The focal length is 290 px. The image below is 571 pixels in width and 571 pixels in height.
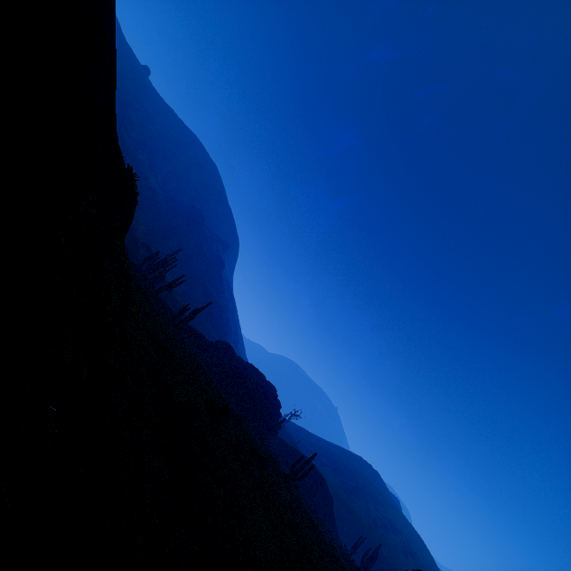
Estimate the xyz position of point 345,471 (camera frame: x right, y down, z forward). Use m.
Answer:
(15.26, 47.47, 73.89)

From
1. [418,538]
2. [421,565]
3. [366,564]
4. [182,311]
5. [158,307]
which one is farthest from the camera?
[418,538]

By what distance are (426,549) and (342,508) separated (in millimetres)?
32161

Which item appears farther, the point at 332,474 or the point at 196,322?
the point at 332,474

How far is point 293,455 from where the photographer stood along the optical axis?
41951 mm

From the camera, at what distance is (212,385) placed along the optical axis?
19.9 metres

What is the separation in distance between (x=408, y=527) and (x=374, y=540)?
2354 cm

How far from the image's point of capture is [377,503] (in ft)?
228

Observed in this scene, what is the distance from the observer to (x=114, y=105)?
6.09 meters

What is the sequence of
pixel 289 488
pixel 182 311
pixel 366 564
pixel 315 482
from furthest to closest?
pixel 315 482 → pixel 366 564 → pixel 182 311 → pixel 289 488

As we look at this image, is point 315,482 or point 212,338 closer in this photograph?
point 315,482

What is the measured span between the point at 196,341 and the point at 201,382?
19.8 metres

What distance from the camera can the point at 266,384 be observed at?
125 feet

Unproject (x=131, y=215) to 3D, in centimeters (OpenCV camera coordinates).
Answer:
(-437, -197, 817)

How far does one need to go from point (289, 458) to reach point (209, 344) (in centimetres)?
1981

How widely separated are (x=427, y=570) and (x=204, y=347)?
7182 cm

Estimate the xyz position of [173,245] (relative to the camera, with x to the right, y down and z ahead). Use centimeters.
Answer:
(-2659, -938, 6807)

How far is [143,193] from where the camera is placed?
6696 cm

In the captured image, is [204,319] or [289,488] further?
[204,319]

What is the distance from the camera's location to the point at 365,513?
205 feet

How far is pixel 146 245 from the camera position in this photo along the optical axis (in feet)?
167

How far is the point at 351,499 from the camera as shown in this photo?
6376 cm

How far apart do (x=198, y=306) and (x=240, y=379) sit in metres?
36.5
